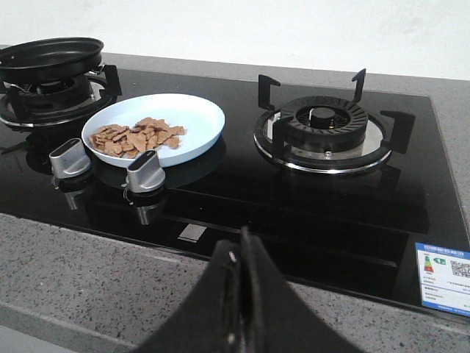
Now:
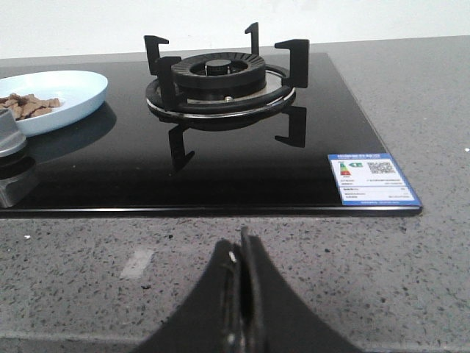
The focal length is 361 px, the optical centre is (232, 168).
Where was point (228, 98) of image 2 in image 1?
[327, 153]
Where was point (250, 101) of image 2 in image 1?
[348, 162]
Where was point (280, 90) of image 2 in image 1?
[378, 151]
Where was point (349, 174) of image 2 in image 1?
[432, 271]
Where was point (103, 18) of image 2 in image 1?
[217, 30]
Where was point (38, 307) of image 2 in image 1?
hidden
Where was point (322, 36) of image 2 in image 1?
[428, 71]
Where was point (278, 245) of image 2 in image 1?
[361, 329]
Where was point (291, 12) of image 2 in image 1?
[400, 44]
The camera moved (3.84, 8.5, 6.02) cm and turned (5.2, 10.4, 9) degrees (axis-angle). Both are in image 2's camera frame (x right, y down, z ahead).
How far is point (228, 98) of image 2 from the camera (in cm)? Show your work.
In image 1: (327, 153)
Lens distortion: small
Corrected for the turn = (327, 153) rotated by (-5.2, -10.4, -9) degrees = (259, 177)
Parallax in y = 177 - 98 = 79 px
Pixels from centre = 177 - 168 = 9 px
Depth = (focal length * move down - pixels from centre * move ahead) / parallax = (361 * 8.5 - 9 * 6.02) / 79 = (3068.5 - 54.18) / 79 = 3014.32 / 79 = 38.2 cm
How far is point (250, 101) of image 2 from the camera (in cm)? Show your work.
In image 1: (348, 162)
Lens distortion: small
Corrected for the turn = (348, 162) rotated by (-5.2, -10.4, -9) degrees = (280, 182)
Parallax in y = 182 - 101 = 81 px
Pixels from centre = 182 - 168 = 14 px
Depth = (focal length * move down - pixels from centre * move ahead) / parallax = (361 * 8.5 - 14 * 6.02) / 81 = (3068.5 - 84.28) / 81 = 2984.22 / 81 = 36.8 cm
